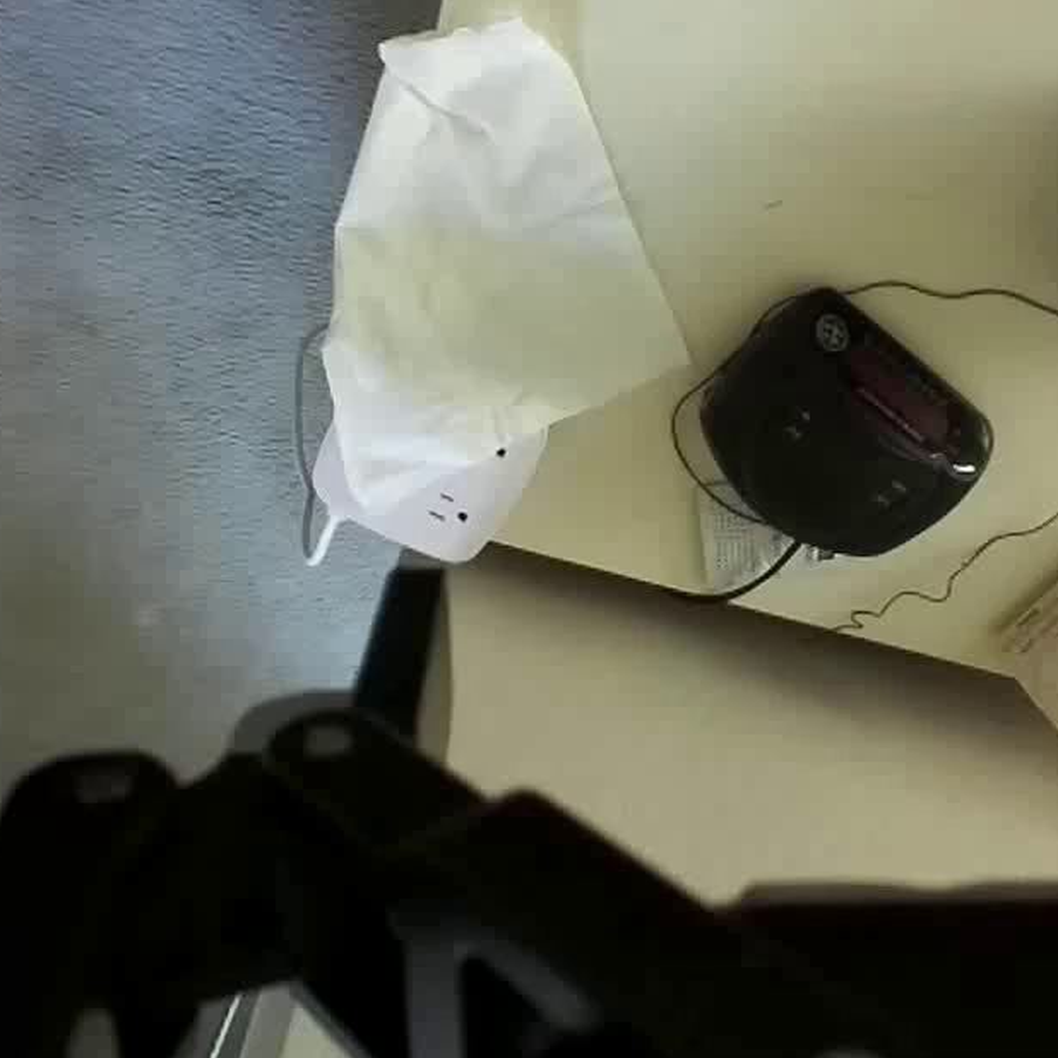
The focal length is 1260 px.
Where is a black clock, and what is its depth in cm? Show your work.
Pixel: (843, 423)
Endpoints: (735, 349), (936, 523)
Size in pixels = √((936 − 735)² + (523 − 349)²) = 266 px
Actual size ≈ 12.7 cm
Depth = focal length × actual size / size in pixels = 1260 × 12.7 / 266 = 60.2 cm
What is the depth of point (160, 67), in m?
1.28
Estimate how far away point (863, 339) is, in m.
0.59
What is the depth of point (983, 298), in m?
0.61
